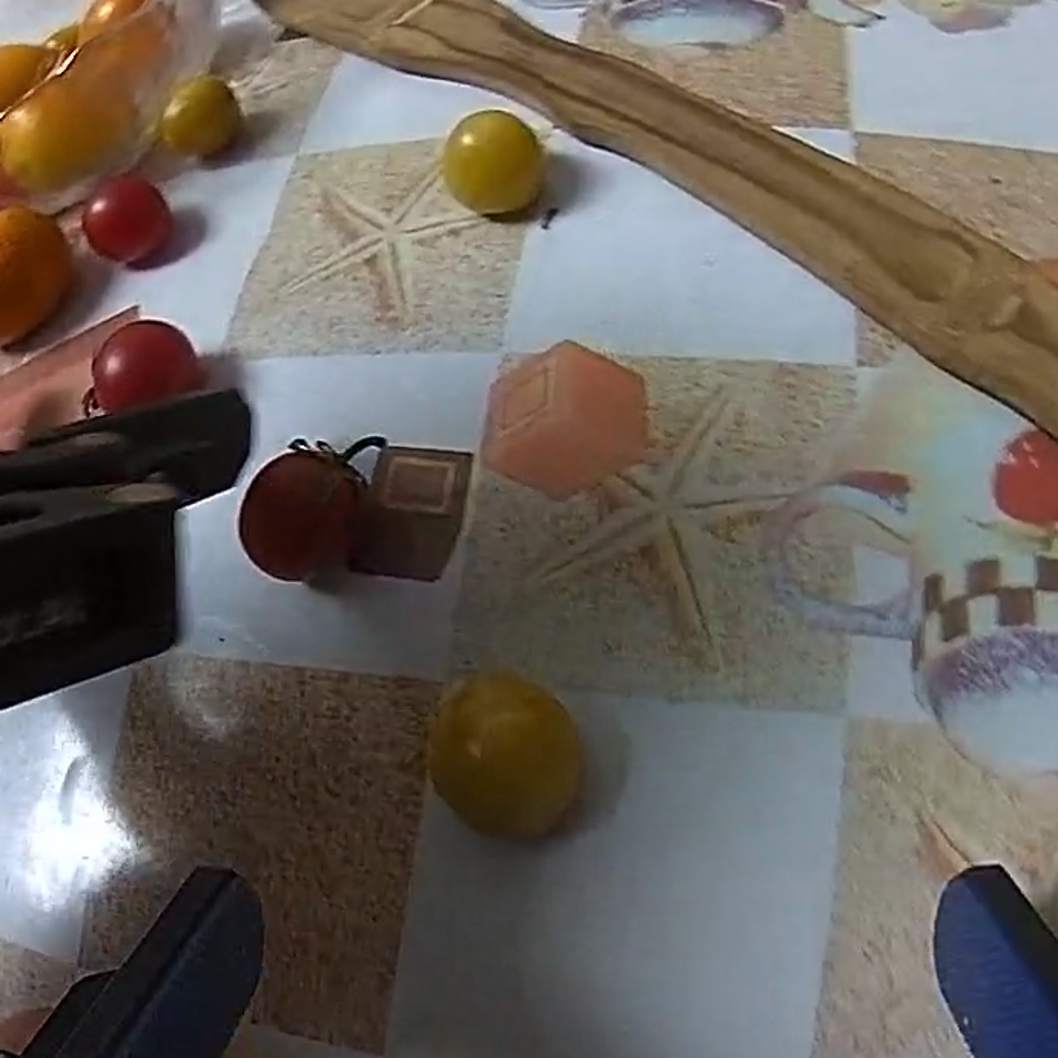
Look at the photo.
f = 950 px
Operator: Which side of the yellow tomato at [504, 756], right or left from the camera's view, is farther from the red tomato at [301, 519] for a hand to reach in? Format: JSON
Robot: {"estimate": "right"}
Operator: Does the red tomato at [301, 519] fall inside the left half of the frame? Format: JSON
Robot: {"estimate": "yes"}
